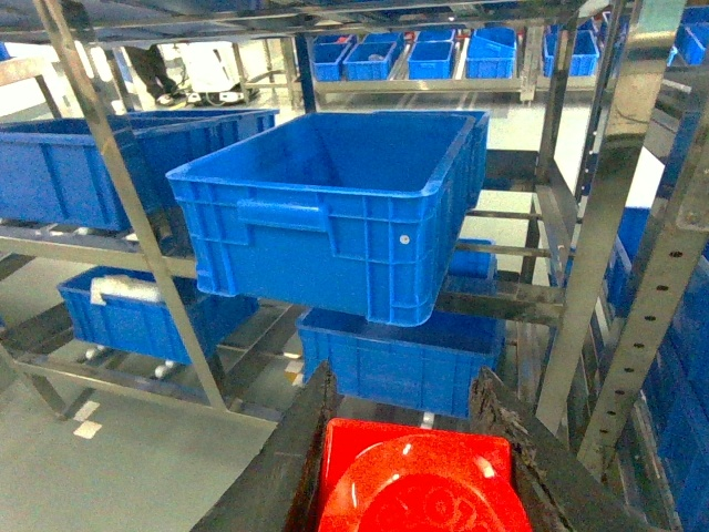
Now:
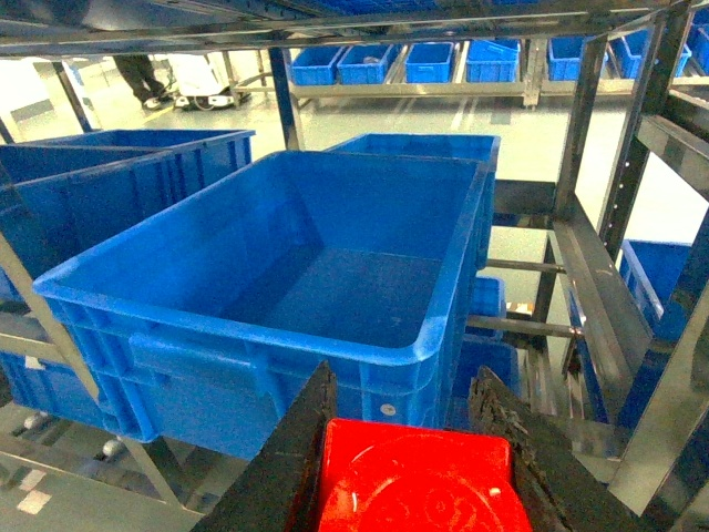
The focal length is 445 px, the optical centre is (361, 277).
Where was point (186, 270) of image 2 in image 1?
hidden
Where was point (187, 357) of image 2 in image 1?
[276, 209]
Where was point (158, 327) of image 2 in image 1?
[255, 193]
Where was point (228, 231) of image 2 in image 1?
[275, 168]
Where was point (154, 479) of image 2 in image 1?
[205, 384]
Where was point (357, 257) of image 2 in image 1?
hidden
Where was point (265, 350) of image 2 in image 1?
[327, 201]
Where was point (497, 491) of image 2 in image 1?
on the gripper
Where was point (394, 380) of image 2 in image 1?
[409, 213]
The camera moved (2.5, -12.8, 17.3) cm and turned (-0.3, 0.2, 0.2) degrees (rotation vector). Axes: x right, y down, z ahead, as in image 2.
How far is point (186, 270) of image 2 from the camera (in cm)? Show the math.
Match in image 1: hidden, so can't triangulate
Depth by eye: about 50.6 cm
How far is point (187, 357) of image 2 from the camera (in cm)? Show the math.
Match in image 1: (276, 209)
Lens distortion: small
Corrected for the turn = (276, 209) rotated by (0.3, -0.2, -0.2) degrees = (274, 207)
Parallax in y = 207 - 357 = -150 px
Pixels from centre = 207 - 277 = -70 px
Depth = (focal length * move down - pixels from centre * move ahead) / parallax = (445 * (-12.8) - (-70) * 17.3) / (-150) = (-5696 - (-1211)) / (-150) = -4485 / (-150) = 29.9 cm
